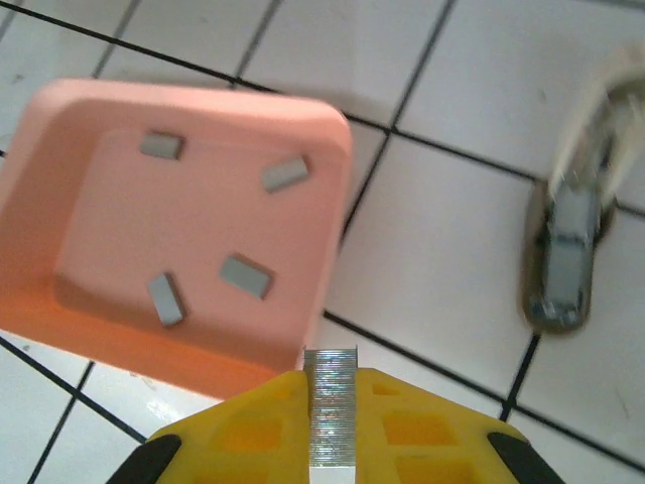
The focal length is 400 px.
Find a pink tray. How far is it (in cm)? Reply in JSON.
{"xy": [99, 216], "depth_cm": 23.5}
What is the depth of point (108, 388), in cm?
21.5
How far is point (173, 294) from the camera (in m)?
0.21
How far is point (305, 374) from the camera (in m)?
0.09
